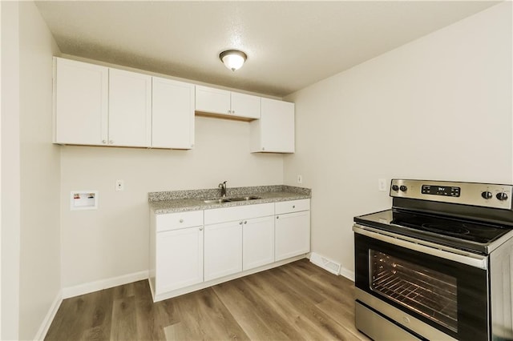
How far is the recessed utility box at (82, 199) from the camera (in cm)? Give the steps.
Edge pixels: (70, 200), (97, 200)
Physical span ≈ 26.4 cm
Span in the image = 97 − 70 = 27 px
Focal length ≈ 240 px
Depth = focal length × physical span ÷ span in the image = 240 × 26.4 ÷ 27 = 234.7 cm
